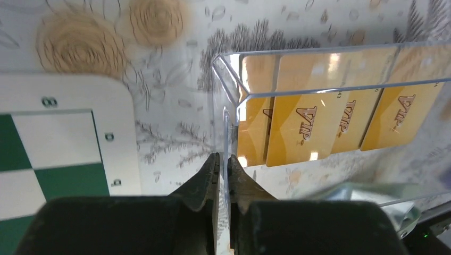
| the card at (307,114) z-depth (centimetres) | 15.9 |
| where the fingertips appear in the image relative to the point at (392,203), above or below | above |
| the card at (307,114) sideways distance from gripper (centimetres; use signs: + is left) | -5.8 |
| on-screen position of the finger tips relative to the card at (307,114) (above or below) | below |
